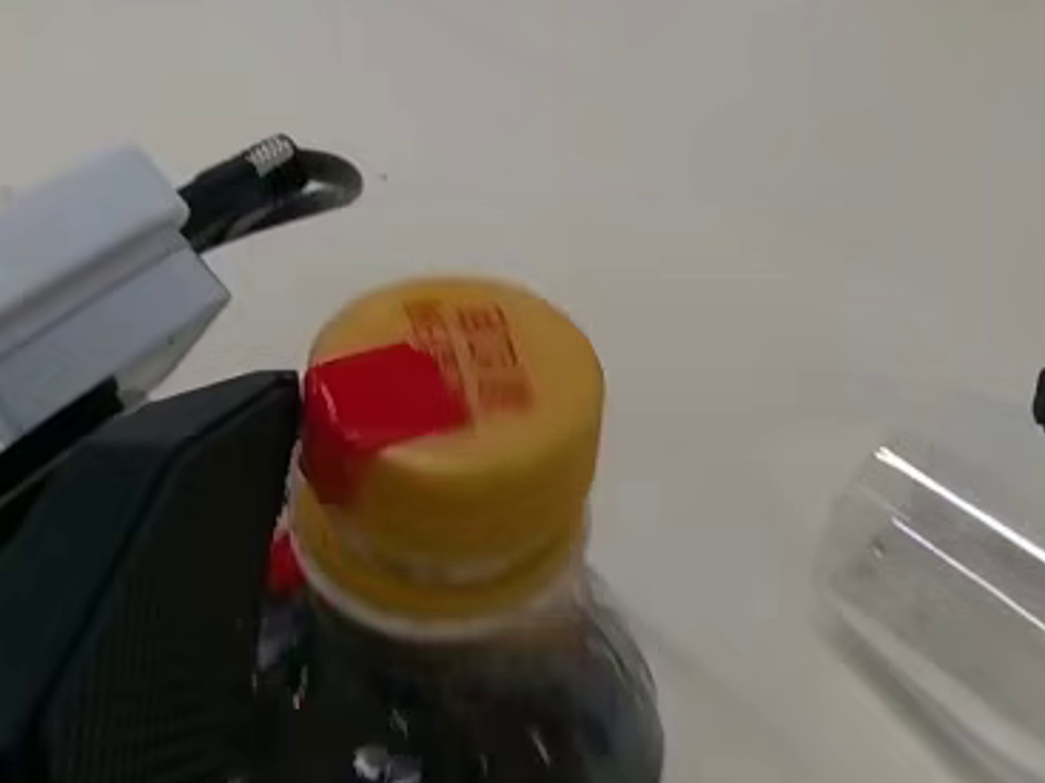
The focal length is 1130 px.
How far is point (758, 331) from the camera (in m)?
0.345
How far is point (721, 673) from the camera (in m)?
0.259
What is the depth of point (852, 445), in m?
0.309
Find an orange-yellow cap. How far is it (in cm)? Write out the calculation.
Position in the image: (451, 391)
Opposite edges: (433, 618), (465, 280)
Span in pixels = sqrt((465 - 433)**2 + (618 - 280)**2) = 340 px
Real span ~ 3.4 cm
Depth = focal length * real span / span in pixels = 1130 * 3.4 / 340 = 11.3 cm
